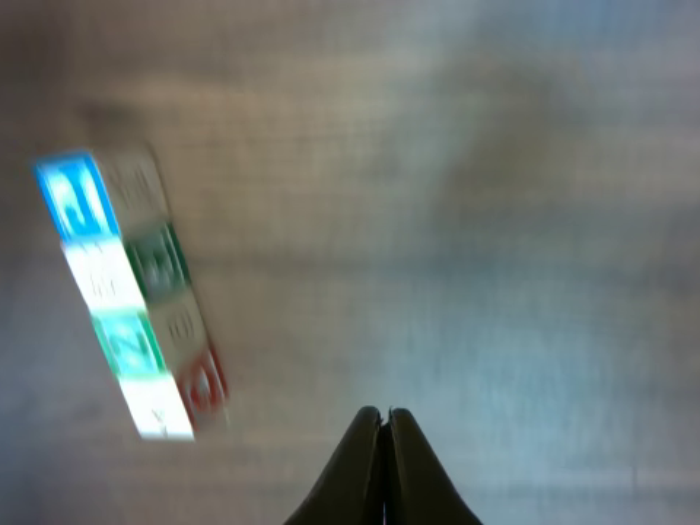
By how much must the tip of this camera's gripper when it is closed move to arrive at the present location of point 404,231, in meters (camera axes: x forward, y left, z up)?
(0.085, -0.015, 0.046)

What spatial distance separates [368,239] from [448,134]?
5.0 cm

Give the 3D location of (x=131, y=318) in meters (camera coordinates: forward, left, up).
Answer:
(0.199, 0.088, -0.023)

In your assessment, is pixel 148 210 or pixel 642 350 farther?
pixel 148 210

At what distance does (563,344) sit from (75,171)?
0.20 metres

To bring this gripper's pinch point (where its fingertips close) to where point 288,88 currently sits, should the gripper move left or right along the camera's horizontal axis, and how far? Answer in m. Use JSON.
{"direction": "left", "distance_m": 0.029}

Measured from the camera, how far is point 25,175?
23.1 cm

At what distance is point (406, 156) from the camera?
170mm

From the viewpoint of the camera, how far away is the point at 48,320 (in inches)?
10.25

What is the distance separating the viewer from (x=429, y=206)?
0.571ft

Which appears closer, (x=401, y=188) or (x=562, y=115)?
(x=562, y=115)

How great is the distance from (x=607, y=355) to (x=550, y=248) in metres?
0.05

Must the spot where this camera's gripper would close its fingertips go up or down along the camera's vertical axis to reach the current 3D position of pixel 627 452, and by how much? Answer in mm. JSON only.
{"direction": "down", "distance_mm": 42}

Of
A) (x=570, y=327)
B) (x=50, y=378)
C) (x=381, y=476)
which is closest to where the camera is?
(x=381, y=476)

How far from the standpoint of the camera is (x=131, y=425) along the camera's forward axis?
26.9cm

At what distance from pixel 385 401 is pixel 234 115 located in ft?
0.45

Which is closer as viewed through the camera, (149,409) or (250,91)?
(250,91)

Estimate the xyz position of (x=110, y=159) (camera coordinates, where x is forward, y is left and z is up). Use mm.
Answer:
(190, 93, 40)

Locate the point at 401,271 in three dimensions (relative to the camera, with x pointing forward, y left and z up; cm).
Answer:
(18.6, -2.1, -0.4)

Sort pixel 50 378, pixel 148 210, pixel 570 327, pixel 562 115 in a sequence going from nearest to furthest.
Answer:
pixel 562 115
pixel 570 327
pixel 148 210
pixel 50 378

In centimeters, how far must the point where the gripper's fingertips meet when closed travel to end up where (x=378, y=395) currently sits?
11.8

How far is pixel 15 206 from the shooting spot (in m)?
0.24

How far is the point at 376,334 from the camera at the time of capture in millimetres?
200

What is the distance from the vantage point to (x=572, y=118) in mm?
149

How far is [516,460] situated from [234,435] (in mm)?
140

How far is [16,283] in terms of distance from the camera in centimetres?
25.8

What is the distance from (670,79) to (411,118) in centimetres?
8.1
